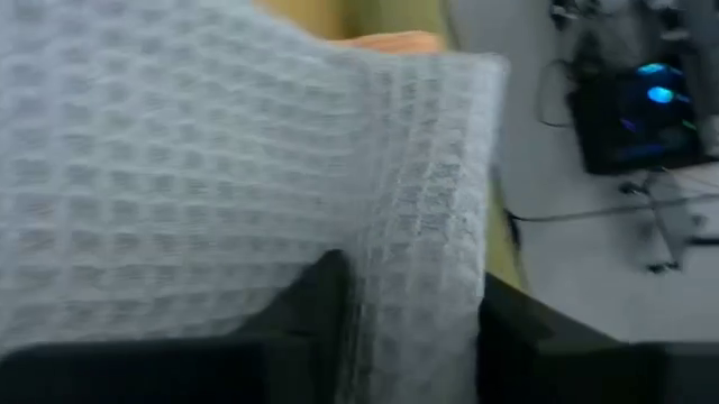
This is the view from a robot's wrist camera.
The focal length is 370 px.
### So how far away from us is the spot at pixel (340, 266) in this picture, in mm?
Estimated at 93 millimeters.

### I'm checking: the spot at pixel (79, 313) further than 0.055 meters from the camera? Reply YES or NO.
YES

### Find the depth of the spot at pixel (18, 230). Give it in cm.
Close to 6.8 centimeters.

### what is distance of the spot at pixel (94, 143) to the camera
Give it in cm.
That's 7.8 centimeters.

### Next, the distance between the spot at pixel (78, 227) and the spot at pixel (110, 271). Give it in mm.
About 11 millimeters.

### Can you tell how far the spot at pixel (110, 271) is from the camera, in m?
About 0.077 meters from the camera.

